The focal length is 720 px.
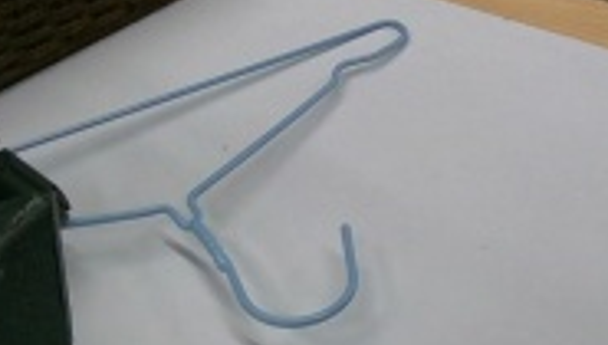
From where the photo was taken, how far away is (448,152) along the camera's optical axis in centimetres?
36.6

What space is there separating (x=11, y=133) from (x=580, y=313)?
1.070 ft

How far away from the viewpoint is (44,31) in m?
0.47

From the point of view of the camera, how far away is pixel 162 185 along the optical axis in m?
0.37

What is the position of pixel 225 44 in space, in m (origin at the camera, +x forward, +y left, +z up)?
(0.479, 0.052, 0.085)

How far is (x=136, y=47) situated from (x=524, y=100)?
0.26 metres

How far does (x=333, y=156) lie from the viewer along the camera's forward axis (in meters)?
0.37

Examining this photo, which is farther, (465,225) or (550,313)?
(465,225)

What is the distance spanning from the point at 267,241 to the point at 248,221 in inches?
0.69

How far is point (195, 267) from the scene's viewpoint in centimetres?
32.3

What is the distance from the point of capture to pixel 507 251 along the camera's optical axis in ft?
1.01

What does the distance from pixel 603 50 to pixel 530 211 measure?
15.4 centimetres

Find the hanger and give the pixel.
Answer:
(290,320)

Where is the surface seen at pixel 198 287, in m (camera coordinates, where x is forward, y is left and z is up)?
(0.313, 0.045, -0.050)

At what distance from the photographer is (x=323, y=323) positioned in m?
0.29

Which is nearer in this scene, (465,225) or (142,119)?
(465,225)

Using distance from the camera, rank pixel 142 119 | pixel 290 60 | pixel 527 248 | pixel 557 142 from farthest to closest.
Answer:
pixel 290 60 > pixel 142 119 > pixel 557 142 > pixel 527 248

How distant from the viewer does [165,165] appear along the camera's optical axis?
382 mm
